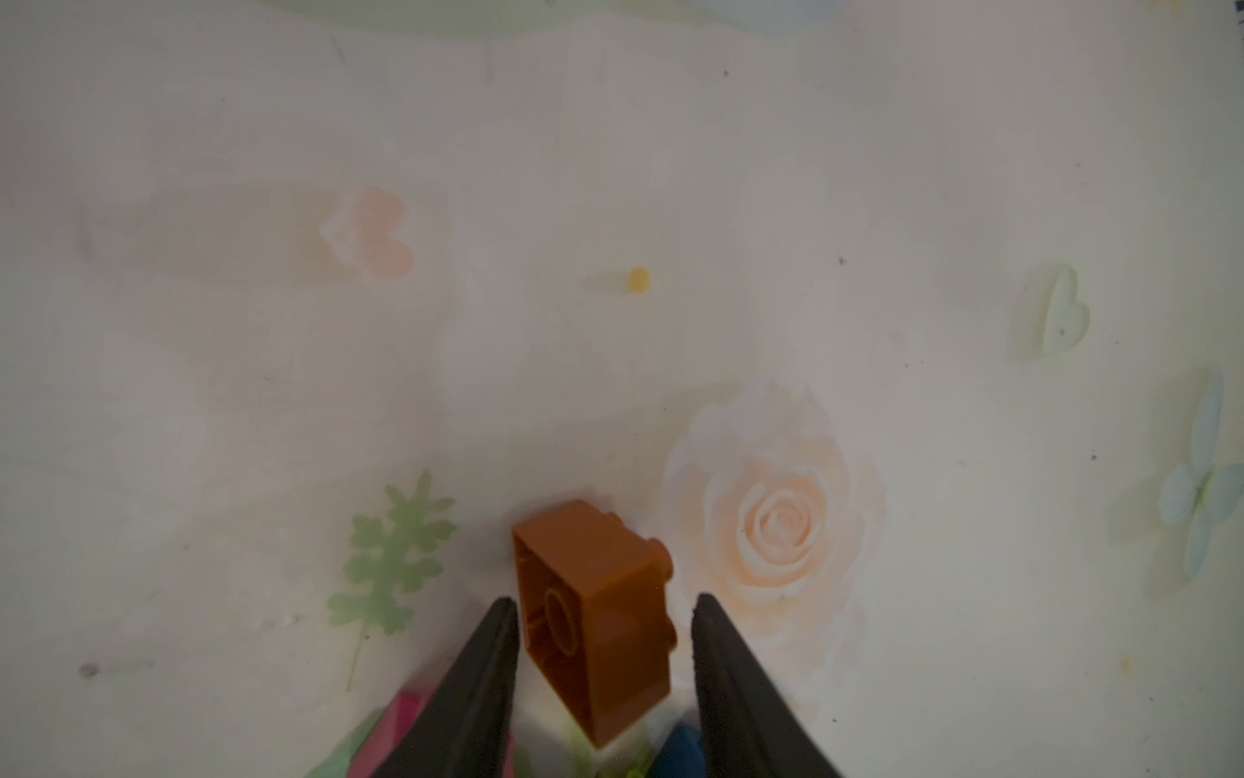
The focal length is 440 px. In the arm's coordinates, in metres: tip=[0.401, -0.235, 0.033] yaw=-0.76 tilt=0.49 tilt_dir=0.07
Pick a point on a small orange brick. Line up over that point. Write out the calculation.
Small orange brick: at (591, 572)
Going straight down, the gripper lands at: (608, 623)
Gap right in the picture ≈ -0.006 m
Gap up in the picture ≈ 0.016 m
Picture right, in the arm's axes = (cos(yaw), sin(yaw)) = (cos(-0.76), sin(-0.76)) = (0.725, -0.689)
Picture up, in the arm's axes = (-sin(yaw), cos(yaw)) = (0.689, 0.725)
Move = gap right × picture right + gap up × picture up = -0.006 × (0.725, -0.689) + 0.016 × (0.689, 0.725) = (0.007, 0.016) m
Goal = tip + move = (0.401, -0.235) + (0.007, 0.016) = (0.408, -0.219) m
Length of the move = √(0.007² + 0.016²) = 0.017 m
Lined up before moving (within 0.02 m)? 0.017 < 0.02, so yes
